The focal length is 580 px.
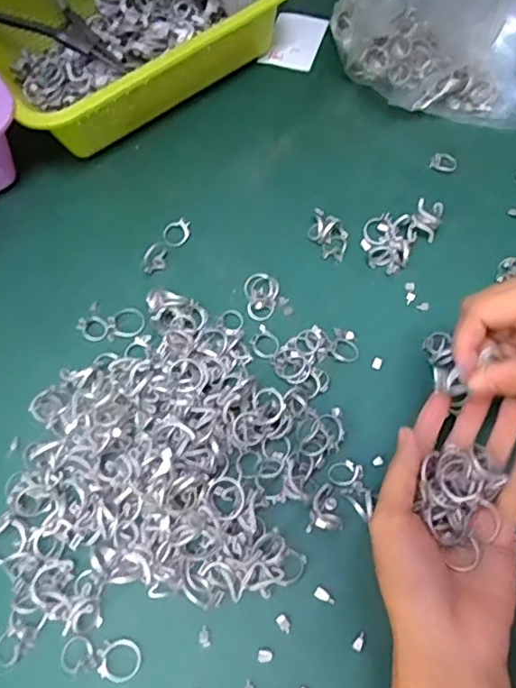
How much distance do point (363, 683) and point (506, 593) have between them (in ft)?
0.355

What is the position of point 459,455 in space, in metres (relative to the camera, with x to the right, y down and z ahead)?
(0.110, 0.061, 0.307)

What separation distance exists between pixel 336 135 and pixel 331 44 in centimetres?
12.5

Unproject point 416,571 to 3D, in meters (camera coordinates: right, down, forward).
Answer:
(0.076, 0.108, 0.272)

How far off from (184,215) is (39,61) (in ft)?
0.738

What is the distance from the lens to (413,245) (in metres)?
0.448

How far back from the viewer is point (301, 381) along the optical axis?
406mm

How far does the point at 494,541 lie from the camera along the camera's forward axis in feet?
0.968

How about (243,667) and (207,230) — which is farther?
(207,230)

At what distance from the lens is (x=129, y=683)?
13.54 inches

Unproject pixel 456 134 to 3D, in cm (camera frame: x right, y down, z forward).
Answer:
(17.5, -18.3, 49.5)

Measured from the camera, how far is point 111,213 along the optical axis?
496mm

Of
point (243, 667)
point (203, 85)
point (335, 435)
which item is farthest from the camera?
point (203, 85)

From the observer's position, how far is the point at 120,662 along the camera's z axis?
0.348m

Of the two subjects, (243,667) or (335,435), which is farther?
(335,435)

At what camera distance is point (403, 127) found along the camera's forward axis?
495 millimetres

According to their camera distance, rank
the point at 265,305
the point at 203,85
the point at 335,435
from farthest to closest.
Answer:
the point at 203,85 → the point at 265,305 → the point at 335,435

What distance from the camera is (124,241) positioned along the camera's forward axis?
0.485m

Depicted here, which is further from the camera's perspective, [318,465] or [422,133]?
[422,133]

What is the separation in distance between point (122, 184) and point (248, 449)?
0.260 metres

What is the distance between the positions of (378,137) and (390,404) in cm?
24.1

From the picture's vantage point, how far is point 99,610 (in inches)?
14.34

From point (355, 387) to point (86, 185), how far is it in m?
0.291
